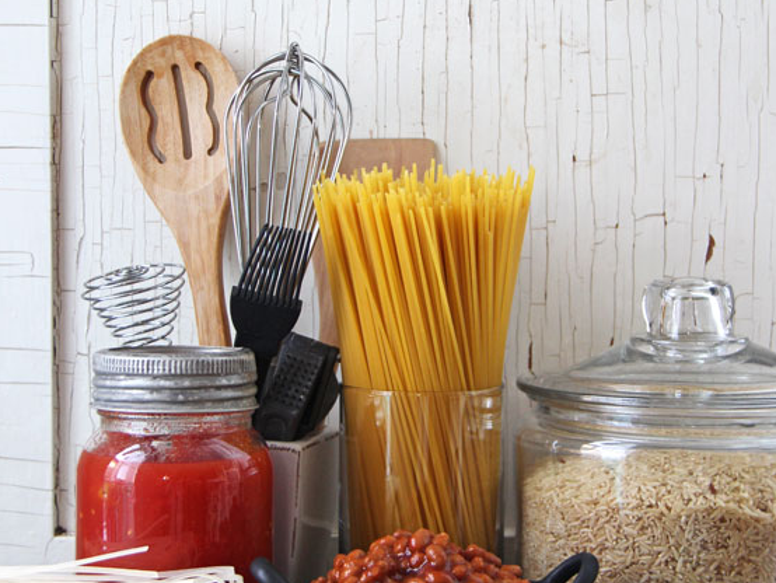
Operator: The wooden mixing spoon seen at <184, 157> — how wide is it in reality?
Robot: 5.5 cm
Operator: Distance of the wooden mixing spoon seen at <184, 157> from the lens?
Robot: 103.0 cm
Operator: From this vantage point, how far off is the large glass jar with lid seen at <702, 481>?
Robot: 85.6 cm
